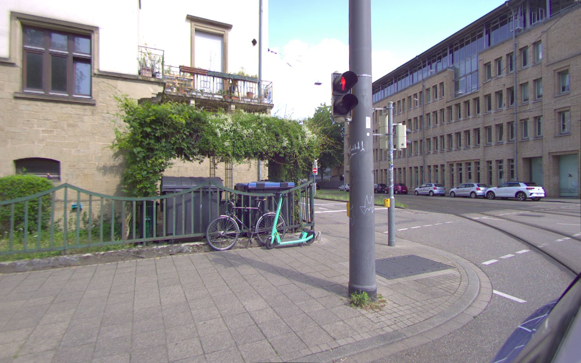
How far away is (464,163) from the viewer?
34.5m

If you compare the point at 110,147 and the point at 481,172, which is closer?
the point at 110,147

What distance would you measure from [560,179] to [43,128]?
1369 inches

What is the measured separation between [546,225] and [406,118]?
36.7 metres

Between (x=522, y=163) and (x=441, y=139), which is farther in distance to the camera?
(x=441, y=139)

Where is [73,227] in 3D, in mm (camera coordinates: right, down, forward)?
(-5931, 1313, 8352)

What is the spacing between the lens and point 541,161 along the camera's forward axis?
2764 centimetres

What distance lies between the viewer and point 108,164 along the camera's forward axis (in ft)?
28.7

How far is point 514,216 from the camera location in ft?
41.4

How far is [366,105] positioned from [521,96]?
3290 centimetres

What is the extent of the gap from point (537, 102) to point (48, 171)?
35126 mm

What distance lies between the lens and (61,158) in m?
8.29

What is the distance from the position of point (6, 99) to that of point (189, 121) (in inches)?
212

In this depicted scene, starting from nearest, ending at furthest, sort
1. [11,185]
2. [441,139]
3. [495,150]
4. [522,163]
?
[11,185], [522,163], [495,150], [441,139]

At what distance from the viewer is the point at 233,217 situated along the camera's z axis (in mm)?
6331

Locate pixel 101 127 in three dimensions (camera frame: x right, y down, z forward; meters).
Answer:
(-5.37, -1.40, 8.70)

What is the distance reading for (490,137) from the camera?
3192cm

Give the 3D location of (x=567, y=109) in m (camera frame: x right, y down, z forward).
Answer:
(23.43, -5.55, 25.08)

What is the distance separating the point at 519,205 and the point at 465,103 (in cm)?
1984

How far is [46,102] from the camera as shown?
8.18 meters

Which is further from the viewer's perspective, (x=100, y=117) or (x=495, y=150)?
(x=495, y=150)

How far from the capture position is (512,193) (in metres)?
24.5

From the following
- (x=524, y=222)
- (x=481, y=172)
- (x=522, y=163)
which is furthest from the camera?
(x=481, y=172)
